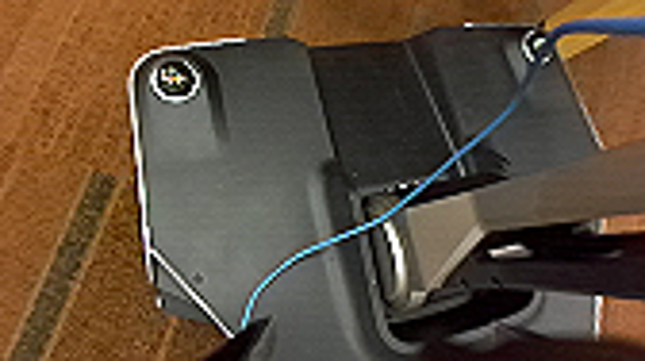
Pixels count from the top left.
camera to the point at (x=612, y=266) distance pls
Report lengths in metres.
0.203 metres.
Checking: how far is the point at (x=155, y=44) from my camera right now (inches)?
27.3 inches.
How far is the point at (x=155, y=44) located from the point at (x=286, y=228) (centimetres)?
53.0 centimetres.
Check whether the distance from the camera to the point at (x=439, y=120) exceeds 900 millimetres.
No.
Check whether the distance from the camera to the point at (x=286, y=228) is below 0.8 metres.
Yes.
